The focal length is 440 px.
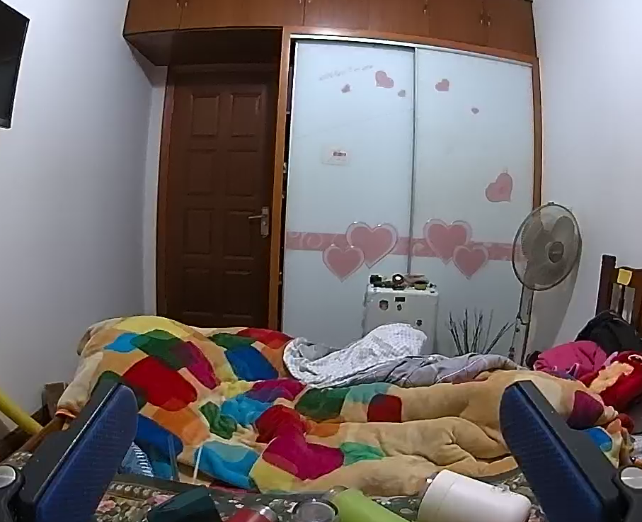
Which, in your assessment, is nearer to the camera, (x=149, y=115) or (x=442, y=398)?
(x=442, y=398)

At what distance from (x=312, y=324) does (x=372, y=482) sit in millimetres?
1748

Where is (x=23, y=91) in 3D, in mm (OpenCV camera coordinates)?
(-1222, -696, 1384)

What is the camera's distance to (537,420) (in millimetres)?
90

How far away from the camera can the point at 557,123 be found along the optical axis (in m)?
2.154

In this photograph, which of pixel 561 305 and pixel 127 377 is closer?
pixel 127 377

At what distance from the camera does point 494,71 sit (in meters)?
2.324

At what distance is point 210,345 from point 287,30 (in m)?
1.906

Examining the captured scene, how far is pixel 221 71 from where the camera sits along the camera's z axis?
9.563 ft

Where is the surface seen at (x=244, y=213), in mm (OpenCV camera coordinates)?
(-534, -332, 3007)

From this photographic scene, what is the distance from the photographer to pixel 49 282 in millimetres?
1757

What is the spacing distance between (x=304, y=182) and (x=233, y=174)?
79.5 centimetres

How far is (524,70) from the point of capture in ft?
7.618

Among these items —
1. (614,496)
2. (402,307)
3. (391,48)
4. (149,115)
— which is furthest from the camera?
(149,115)

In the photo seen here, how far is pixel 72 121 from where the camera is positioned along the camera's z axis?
6.045 feet

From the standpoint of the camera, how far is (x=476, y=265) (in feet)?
7.989

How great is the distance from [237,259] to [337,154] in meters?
1.111

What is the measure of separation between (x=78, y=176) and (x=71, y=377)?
1.047 m

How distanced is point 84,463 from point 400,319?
2.104 m

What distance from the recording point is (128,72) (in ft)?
7.967

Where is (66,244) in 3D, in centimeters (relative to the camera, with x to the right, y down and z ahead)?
(-126.8, -8.1, 190.3)

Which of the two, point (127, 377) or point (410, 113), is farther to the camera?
point (410, 113)

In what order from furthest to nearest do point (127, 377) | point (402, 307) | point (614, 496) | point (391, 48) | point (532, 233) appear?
point (391, 48)
point (402, 307)
point (532, 233)
point (127, 377)
point (614, 496)
